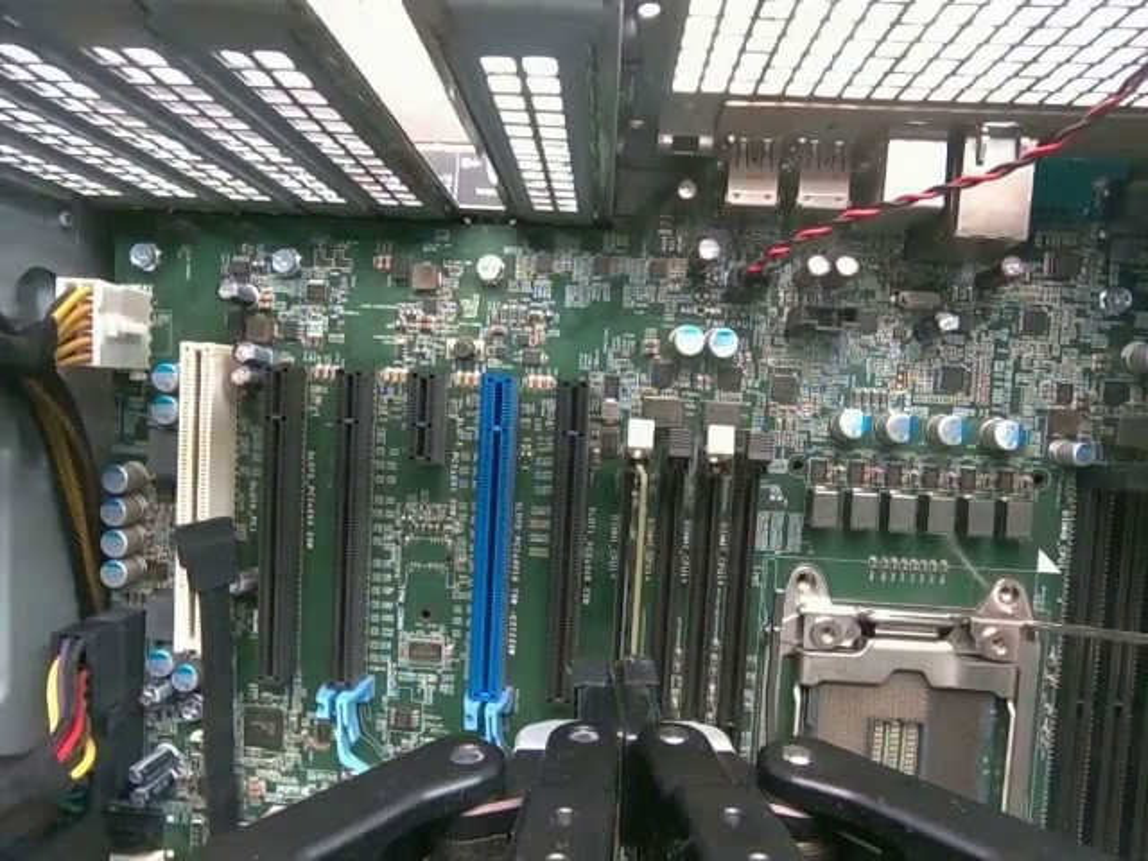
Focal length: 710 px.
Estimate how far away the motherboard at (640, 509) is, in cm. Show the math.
Real size ≈ 26.9 cm
Opposite edges: (142, 524), (1091, 496)
Size in pixels = √((1091 - 142)² + (524 - 496)²) = 949 px
Depth = focal length · real size / size in pixels = 710 · 26.9 / 949 = 20.1 cm
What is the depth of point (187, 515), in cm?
19.0
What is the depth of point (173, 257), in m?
0.202
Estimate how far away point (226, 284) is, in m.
0.191
